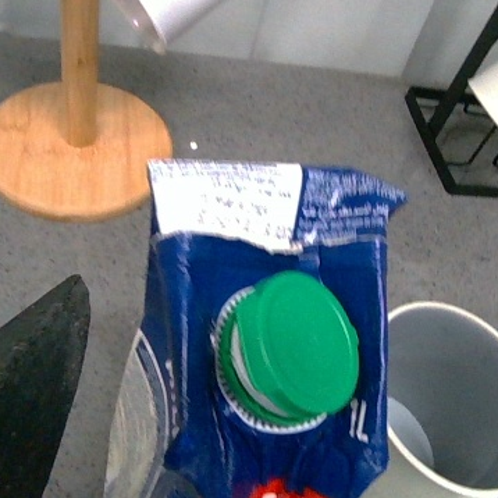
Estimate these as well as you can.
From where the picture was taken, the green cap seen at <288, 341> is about 0.108 metres away.
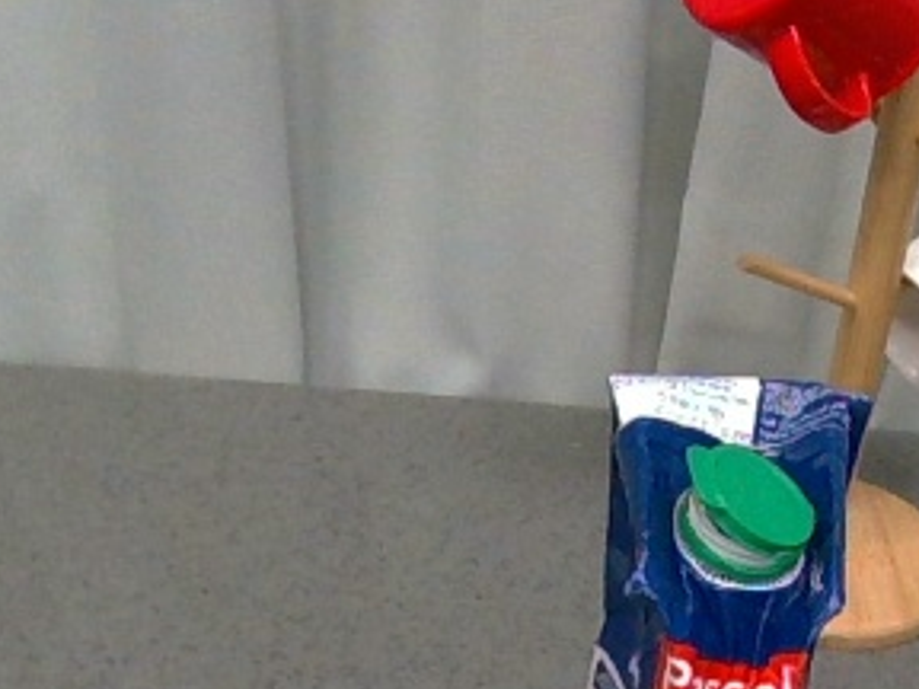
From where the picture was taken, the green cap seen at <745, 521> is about 0.284 metres away.
